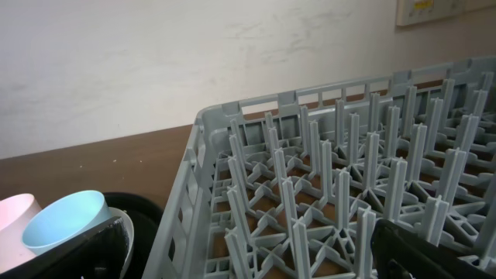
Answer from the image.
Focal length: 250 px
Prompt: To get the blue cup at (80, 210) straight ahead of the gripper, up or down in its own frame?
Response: Down

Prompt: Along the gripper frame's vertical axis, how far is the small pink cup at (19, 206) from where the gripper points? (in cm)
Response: Down 12.7cm

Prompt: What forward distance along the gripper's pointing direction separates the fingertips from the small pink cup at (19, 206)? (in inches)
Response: 6.5in

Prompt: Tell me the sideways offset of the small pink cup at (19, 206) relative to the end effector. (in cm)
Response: Left 27.3cm

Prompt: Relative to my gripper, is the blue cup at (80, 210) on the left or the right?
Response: Left

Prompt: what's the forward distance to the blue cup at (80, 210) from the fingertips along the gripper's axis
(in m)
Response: 0.153m

